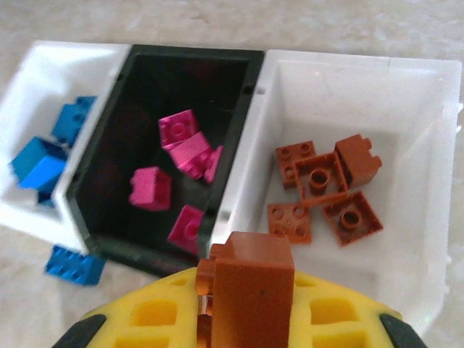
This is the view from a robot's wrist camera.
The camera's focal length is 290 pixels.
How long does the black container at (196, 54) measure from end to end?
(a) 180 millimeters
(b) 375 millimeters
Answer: (a)
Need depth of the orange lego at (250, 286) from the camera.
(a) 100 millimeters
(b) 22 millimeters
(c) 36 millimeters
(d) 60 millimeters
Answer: (d)
